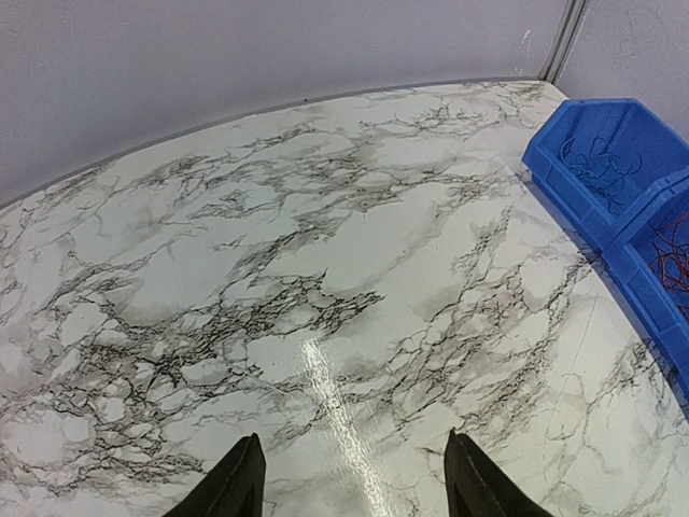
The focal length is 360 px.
farther target (the spot at pixel (168, 55), the spot at pixel (327, 44)) - the spot at pixel (327, 44)
straight-line distance the spot at pixel (142, 37) to the spot at pixel (327, 44) - 25.2 cm
the spot at pixel (504, 58) z-depth - 58.0 cm
depth reading for the spot at pixel (536, 232) - 37.3 cm
which nearer the spot at pixel (142, 37) or the spot at pixel (640, 218) - the spot at pixel (640, 218)
Distance (the spot at pixel (640, 218), the spot at pixel (202, 145)) - 51.3 cm
the spot at pixel (504, 58) to the spot at pixel (168, 55) dist - 58.2 cm
the spot at pixel (202, 145) z distance from camera - 42.5 cm
